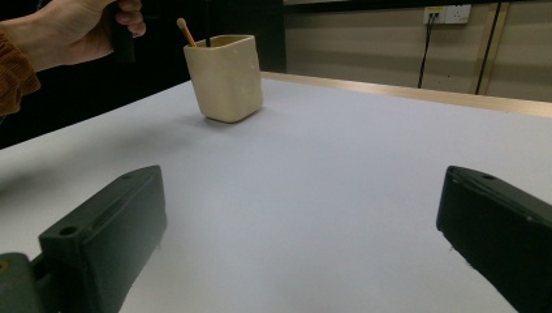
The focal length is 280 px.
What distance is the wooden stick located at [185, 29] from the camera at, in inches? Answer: Roughly 15.7 in
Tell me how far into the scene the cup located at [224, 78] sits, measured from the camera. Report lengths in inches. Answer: Roughly 15.0 in
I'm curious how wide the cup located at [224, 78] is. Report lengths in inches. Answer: Roughly 3.9 in
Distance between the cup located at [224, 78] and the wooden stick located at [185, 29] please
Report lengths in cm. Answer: Roughly 9.7 cm
